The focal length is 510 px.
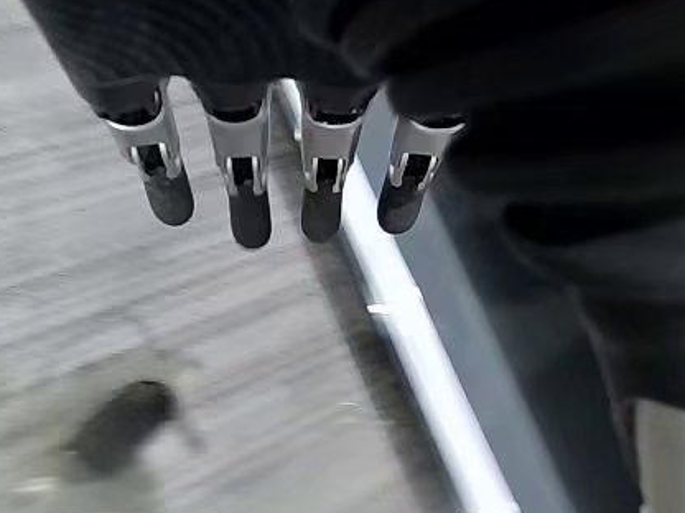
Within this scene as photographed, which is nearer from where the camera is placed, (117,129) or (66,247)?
(117,129)

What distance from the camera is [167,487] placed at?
1.566ft

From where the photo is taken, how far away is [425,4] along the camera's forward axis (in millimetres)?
60

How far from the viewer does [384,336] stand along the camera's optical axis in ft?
1.986

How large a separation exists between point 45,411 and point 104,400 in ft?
0.177

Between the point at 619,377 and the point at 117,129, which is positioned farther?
the point at 117,129

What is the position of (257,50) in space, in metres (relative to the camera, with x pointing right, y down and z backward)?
(-0.013, -0.031, -0.079)

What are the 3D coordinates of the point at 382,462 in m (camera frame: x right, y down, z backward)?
(0.045, 0.232, -0.570)

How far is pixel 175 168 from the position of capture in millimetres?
145

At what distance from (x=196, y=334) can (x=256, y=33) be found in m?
0.489

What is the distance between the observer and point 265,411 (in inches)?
21.09

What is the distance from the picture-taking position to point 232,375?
1.747 feet

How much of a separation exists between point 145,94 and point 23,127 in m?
0.518

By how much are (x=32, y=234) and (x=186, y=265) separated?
157 millimetres

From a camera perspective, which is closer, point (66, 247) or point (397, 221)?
point (397, 221)

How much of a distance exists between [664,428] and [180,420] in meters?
0.492

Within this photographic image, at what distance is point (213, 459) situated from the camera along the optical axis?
1.648 ft

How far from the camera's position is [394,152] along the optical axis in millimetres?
148

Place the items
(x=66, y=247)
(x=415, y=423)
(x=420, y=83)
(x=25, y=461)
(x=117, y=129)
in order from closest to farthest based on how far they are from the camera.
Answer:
(x=420, y=83), (x=117, y=129), (x=25, y=461), (x=66, y=247), (x=415, y=423)

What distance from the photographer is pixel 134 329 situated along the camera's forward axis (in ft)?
1.659

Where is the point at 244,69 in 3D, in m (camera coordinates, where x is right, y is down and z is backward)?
(-0.016, -0.030, -0.083)

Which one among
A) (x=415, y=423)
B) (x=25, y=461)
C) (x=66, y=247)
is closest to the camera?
(x=25, y=461)
